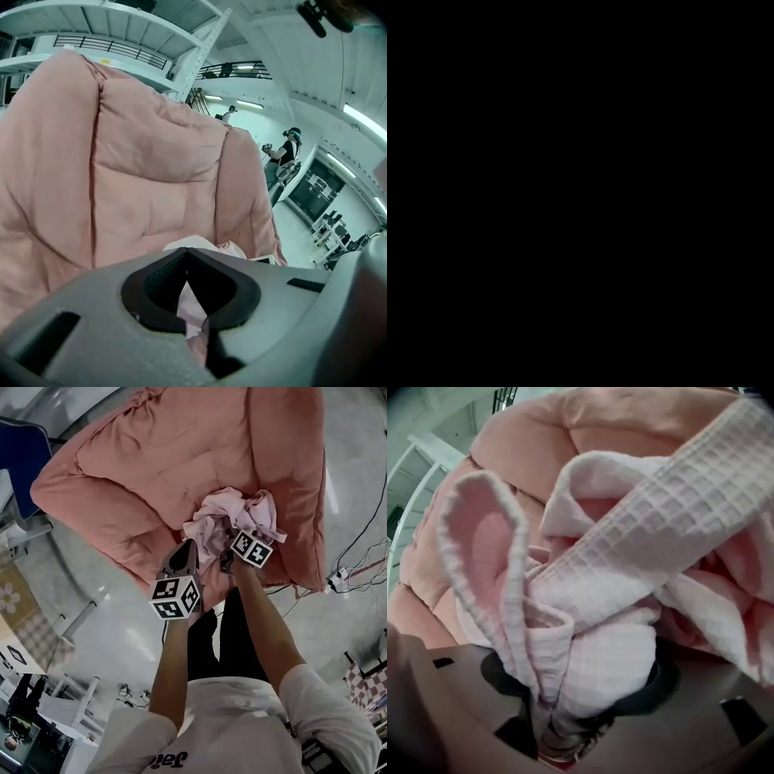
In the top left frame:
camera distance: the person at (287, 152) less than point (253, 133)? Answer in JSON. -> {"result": true}
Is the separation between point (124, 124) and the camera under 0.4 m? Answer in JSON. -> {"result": true}
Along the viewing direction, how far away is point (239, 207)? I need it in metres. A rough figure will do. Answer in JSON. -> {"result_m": 0.35}
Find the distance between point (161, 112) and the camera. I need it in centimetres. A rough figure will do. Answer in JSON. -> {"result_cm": 20}
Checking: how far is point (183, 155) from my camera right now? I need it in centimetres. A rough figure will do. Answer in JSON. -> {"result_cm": 25}
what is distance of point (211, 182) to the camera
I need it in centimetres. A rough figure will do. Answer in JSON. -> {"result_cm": 35}
